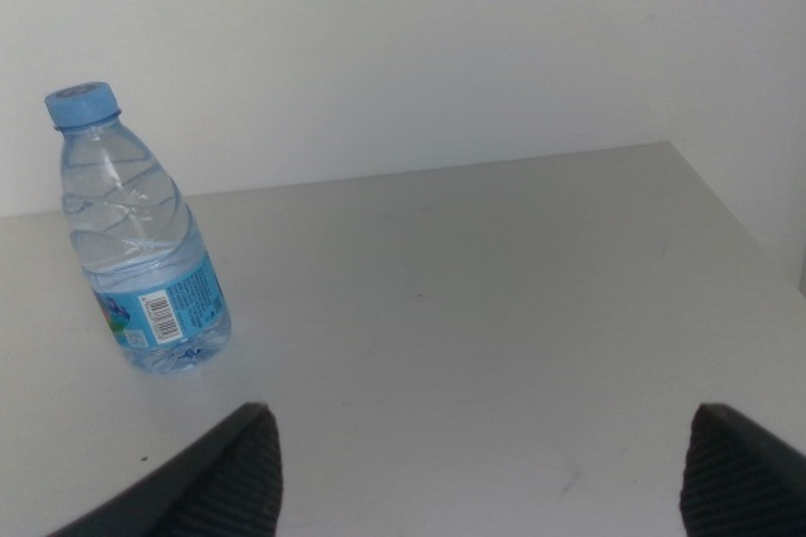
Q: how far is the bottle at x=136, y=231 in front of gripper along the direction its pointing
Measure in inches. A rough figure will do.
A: 9 inches
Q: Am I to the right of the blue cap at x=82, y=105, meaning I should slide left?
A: yes
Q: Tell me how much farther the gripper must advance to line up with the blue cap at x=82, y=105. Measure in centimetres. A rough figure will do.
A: 24 centimetres
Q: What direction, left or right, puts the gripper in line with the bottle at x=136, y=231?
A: left
